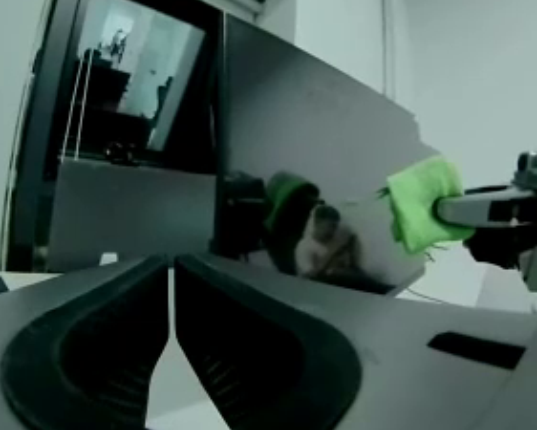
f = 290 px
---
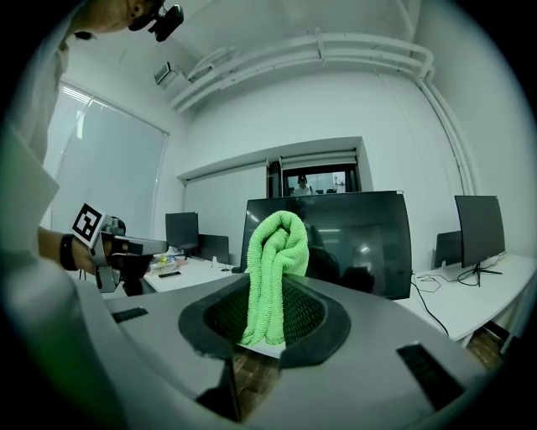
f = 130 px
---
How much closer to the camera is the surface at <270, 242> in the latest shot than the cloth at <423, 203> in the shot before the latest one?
23.0 cm
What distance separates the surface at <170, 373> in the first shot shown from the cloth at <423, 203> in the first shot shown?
Approximately 39.7 cm
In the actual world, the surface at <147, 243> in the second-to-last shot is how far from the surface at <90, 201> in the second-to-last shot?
Approximately 17.6 cm
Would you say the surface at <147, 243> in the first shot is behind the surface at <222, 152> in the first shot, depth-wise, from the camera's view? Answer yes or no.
Yes
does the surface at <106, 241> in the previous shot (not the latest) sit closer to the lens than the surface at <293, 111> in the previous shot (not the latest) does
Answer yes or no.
No
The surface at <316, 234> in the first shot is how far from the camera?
Approximately 36.1 cm
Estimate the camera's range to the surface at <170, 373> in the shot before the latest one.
Approximately 42.2 cm
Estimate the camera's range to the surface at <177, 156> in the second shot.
Approximately 152.0 cm
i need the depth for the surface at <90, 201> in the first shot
Approximately 51.4 cm
